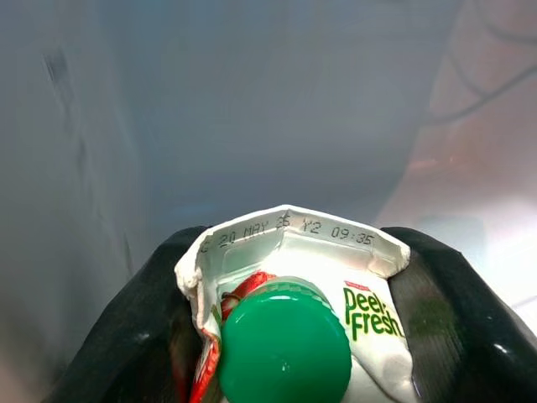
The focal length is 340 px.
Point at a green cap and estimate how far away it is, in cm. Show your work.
Pixel: (285, 346)
Opposite edges: (221, 342), (348, 342)
Size in the image = 348 - 221 = 127 px
Real size ~ 2.4 cm
Distance = focal length * real size / size in the image = 340 * 2.4 / 127 = 6.4 cm
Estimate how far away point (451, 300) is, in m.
0.063
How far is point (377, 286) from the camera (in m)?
0.081
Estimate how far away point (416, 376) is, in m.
0.069
